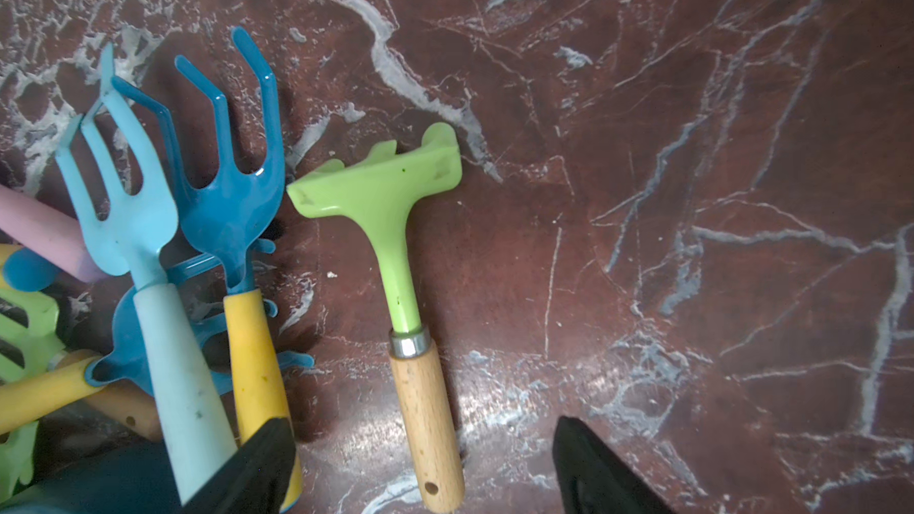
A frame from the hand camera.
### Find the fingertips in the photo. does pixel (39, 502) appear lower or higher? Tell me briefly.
Pixel (39, 502) is lower in the photo.

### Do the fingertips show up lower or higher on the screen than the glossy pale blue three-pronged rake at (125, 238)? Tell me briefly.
The fingertips are lower in the image.

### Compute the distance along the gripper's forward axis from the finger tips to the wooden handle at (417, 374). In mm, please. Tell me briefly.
50 mm along the approach axis.

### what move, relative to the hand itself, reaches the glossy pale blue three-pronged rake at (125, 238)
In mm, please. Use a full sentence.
Shift 153 mm to the left, 9 mm up and 94 mm forward.

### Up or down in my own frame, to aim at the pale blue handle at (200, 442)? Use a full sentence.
Shift down, then it points at the pale blue handle at (200, 442).

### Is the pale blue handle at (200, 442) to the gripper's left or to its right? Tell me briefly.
That's left.

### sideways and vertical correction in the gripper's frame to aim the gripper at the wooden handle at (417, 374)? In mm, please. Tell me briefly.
It's 2 mm to the left and 32 mm down.

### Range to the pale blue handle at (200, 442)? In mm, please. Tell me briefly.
Around 155 mm.

